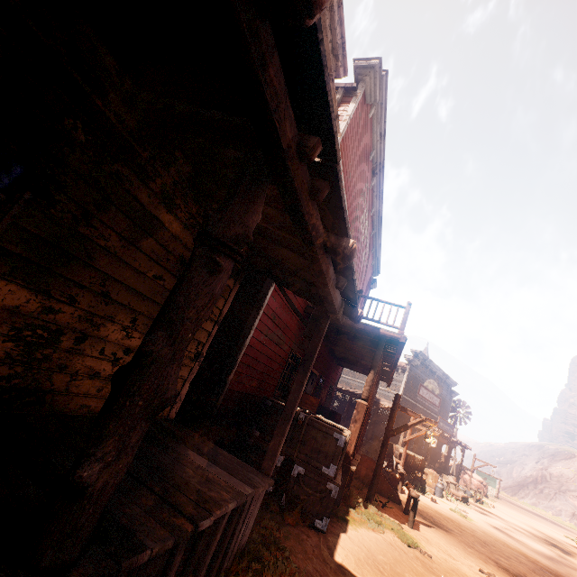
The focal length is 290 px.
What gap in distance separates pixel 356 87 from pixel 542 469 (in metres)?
83.4

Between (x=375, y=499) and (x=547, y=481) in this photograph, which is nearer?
(x=375, y=499)

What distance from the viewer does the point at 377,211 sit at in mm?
15891

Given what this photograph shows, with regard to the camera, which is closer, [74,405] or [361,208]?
[74,405]

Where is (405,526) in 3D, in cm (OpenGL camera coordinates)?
(332, -679, -821)

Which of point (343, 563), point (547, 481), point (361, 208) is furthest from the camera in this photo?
point (547, 481)

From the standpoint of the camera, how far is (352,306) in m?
4.53

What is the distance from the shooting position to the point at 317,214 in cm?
249

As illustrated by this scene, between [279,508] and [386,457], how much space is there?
13.2 meters

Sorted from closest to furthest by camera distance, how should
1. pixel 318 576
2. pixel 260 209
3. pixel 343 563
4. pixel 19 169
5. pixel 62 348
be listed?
pixel 260 209 < pixel 19 169 < pixel 62 348 < pixel 318 576 < pixel 343 563

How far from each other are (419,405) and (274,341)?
21666mm

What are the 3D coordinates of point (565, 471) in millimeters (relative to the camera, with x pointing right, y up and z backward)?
(52972, -35056, -55125)

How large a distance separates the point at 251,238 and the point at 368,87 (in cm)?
1001

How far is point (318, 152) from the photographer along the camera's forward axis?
6.28 ft

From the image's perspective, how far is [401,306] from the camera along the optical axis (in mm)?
9039

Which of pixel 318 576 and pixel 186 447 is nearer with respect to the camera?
pixel 186 447

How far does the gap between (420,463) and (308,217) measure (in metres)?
17.8

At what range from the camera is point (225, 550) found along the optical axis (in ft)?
10.5

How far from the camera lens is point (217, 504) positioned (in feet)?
8.64

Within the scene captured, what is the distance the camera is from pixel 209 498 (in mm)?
2682

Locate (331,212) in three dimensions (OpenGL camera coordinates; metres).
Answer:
(0.39, 0.69, -2.60)

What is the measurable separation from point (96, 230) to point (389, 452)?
1870 cm

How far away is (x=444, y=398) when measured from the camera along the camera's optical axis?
27.6m
